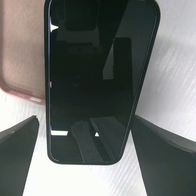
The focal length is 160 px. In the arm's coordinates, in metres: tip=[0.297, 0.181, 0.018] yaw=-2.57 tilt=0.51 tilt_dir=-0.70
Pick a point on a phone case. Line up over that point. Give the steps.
Phone case: pixel (20, 53)
Going straight down, the gripper lands at: (84, 118)
Error right in the picture ≈ -0.058 m
Error up in the picture ≈ 0.059 m
Picture right, in the arm's axes = (cos(yaw), sin(yaw)) = (cos(-2.57), sin(-2.57)) = (-0.841, -0.541)
Picture up, in the arm's axes = (-sin(yaw), cos(yaw)) = (0.541, -0.841)
Move = error right * picture right + error up * picture up = -0.058 * (-0.841, -0.541) + 0.059 * (0.541, -0.841) = (0.081, -0.018) m
New position = tip + move = (0.297, 0.181) + (0.081, -0.018) = (0.378, 0.163) m
Distance to move = sqrt(0.081^2 + (-0.018)^2) = 0.083 m
Already lined up (within 0.02 m)? 0.083 >= 0.02, so no
